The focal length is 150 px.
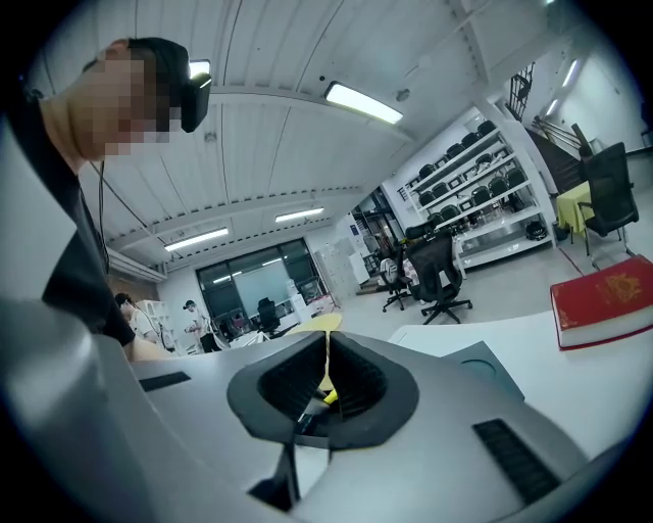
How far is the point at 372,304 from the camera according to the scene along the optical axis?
3342 mm

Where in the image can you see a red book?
(601,301)

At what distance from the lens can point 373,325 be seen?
7.759 feet

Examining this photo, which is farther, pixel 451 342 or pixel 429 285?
pixel 429 285

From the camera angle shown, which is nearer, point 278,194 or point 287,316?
point 278,194

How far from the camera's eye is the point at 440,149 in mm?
4198

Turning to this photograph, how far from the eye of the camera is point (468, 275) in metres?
2.191

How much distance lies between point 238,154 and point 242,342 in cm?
398.7

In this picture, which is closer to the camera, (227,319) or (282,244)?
(227,319)

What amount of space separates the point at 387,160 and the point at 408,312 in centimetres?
331.7

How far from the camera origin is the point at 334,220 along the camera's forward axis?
17.215 feet

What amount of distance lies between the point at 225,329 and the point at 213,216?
3.067 m

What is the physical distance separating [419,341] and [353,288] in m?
4.588

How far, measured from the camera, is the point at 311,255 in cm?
497.7

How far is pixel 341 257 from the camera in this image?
16.417 feet

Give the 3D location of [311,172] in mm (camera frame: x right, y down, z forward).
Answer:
(-325, -1621, 2746)

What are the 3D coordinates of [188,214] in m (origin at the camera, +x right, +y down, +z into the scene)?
(-2.442, -0.736, 2.086)

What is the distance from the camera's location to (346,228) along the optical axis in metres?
5.741
